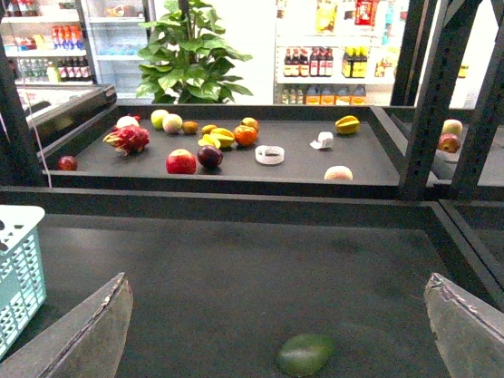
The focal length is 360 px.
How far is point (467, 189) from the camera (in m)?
0.88
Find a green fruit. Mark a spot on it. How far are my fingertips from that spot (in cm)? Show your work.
Where the fingertips would meet: pixel (268, 282), depth ≈ 10.0 cm
Green fruit: pixel (305, 353), depth ≈ 53.4 cm
Ahead = object depth - fingertip depth = 53.4 - 10.0 = 43.4 cm
Right of the fingertips ≈ 8.9 cm
Down from the fingertips ≈ 20.3 cm
Total distance = sqrt(ahead^2 + right^2 + down^2) = sqrt(43.4^2 + 8.9^2 + 20.3^2) = 48.7 cm
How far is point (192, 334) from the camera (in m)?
0.61
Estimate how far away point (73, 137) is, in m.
1.31
